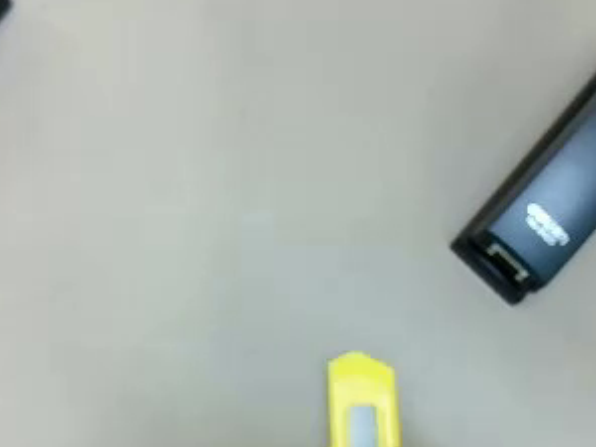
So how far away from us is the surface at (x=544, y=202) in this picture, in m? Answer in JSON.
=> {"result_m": 0.231}
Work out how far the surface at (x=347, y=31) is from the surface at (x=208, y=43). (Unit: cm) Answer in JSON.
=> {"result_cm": 5.3}
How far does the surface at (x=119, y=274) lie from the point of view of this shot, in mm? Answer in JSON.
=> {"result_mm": 245}
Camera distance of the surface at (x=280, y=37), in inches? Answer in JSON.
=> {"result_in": 10.7}
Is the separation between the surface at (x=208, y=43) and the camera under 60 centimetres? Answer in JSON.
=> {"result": true}
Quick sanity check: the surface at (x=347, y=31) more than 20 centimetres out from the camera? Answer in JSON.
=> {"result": true}
